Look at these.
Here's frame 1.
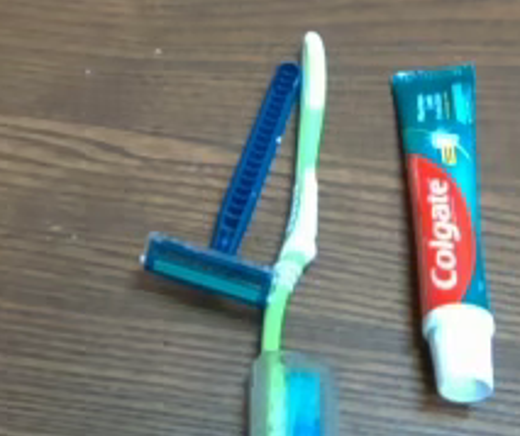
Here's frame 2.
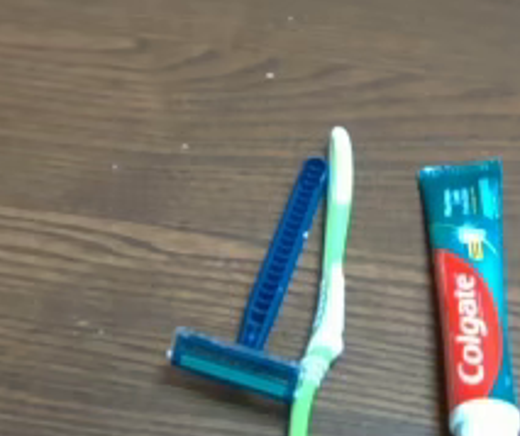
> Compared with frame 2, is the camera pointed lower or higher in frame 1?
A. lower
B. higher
A
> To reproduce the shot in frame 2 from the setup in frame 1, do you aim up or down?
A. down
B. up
B
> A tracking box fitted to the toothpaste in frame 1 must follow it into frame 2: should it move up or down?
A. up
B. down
B
